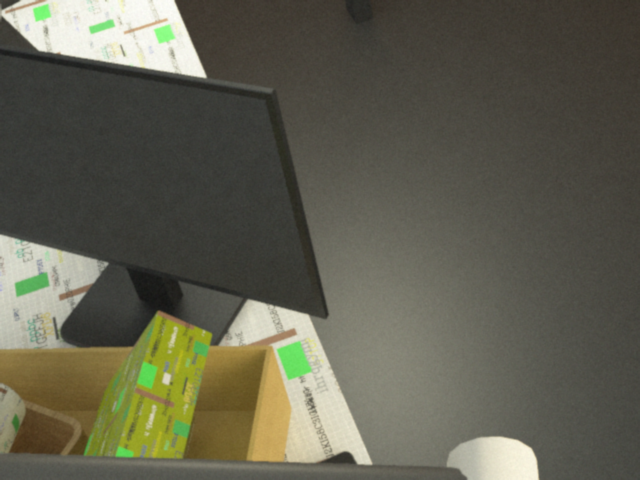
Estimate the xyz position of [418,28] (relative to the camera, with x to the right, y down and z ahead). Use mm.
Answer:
(271, -581, 2869)

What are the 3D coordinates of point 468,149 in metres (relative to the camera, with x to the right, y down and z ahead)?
(0.354, -0.216, 2.489)

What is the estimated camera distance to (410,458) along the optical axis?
192.2cm

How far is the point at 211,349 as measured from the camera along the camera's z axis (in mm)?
1163

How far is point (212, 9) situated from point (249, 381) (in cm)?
210.2

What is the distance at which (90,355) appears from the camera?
119.5cm

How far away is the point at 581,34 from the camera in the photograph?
8.965 feet

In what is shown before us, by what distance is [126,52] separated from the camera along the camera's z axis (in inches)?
71.97

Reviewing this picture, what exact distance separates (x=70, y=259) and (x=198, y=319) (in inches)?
9.80

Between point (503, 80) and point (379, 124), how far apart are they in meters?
0.34

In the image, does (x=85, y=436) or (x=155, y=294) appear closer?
(x=85, y=436)

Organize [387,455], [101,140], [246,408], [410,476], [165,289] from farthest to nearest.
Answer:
[387,455] → [165,289] → [246,408] → [101,140] → [410,476]

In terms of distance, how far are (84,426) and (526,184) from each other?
138.8 cm

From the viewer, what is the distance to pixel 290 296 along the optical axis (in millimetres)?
1207

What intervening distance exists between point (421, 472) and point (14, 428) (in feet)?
1.95

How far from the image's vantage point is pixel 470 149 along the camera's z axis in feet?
8.16

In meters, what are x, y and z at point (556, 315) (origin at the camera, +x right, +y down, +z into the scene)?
(0.475, 0.152, 2.099)

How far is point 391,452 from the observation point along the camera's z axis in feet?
6.36

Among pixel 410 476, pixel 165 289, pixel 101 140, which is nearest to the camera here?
pixel 410 476

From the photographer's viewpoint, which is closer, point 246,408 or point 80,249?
point 246,408

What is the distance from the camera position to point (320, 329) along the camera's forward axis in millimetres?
2172

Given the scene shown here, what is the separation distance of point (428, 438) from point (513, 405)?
173 millimetres

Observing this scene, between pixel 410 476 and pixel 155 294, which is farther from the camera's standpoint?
pixel 155 294
